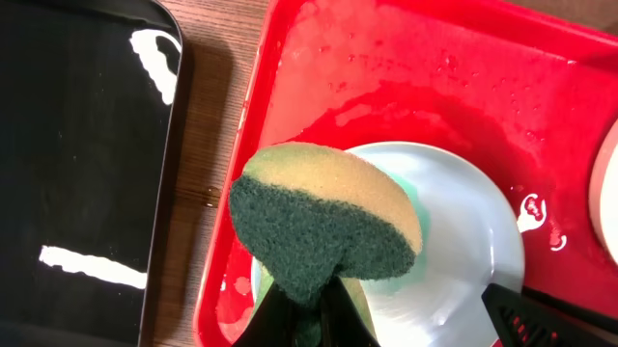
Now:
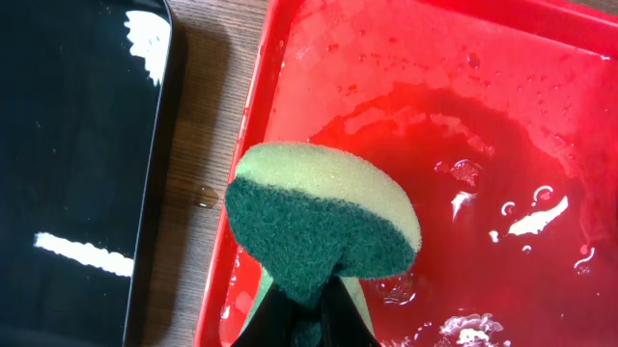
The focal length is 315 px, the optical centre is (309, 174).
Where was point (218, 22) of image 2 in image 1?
[221, 39]
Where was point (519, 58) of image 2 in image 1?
[493, 63]
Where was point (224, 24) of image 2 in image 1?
[227, 40]
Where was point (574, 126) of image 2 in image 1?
[543, 123]
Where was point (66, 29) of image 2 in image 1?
[85, 49]
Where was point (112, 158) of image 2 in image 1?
[127, 164]
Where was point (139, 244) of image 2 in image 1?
[154, 244]
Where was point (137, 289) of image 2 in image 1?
[151, 287]
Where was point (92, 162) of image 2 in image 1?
[109, 168]
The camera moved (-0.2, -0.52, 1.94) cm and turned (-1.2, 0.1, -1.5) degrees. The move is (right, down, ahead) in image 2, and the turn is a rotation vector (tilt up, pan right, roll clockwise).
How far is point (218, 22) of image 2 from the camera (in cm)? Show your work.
In image 1: (221, 39)
Lens distortion: small
Without the rotation = (221, 39) rotated by (1.2, -0.1, 1.5) degrees = (223, 29)
Parallax in y = 29 - 22 = 7 px, too small to triangulate
Depth ≈ 18.5 cm
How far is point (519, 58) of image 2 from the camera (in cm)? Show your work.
In image 1: (493, 63)
Lens distortion: small
Without the rotation = (493, 63) rotated by (1.2, -0.1, 1.5) degrees = (497, 61)
Parallax in x = 497 - 519 = -22 px
Pixels from centre = 497 - 309 = 188 px
Depth = (focal length * move right - pixels from centre * move ahead) / parallax = (315 * (-0.2) - 188 * 1.94) / (-22) = (-63 - 364.72) / (-22) = -427.72 / (-22) = 19.4 cm
